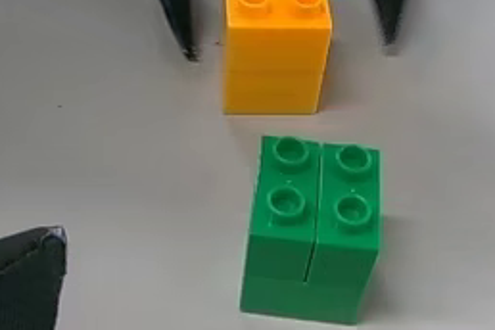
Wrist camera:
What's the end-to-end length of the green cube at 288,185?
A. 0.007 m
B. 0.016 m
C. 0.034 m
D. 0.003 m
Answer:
C. 0.034 m
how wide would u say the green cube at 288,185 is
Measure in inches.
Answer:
0.6 in
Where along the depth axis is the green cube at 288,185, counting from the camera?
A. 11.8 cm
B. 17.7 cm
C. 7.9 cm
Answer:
B. 17.7 cm
